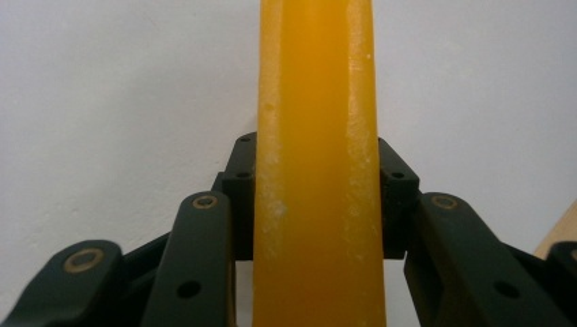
distant one of pixel (565,142), pixel (399,284) = pixel (565,142)
distance camera to pixel (441,53) = 16.2 cm
pixel (185,304) z-depth = 4.9 cm
which farther pixel (500,26) or pixel (131,98) = pixel (500,26)
pixel (246,41) depth (from camera) = 14.9 cm
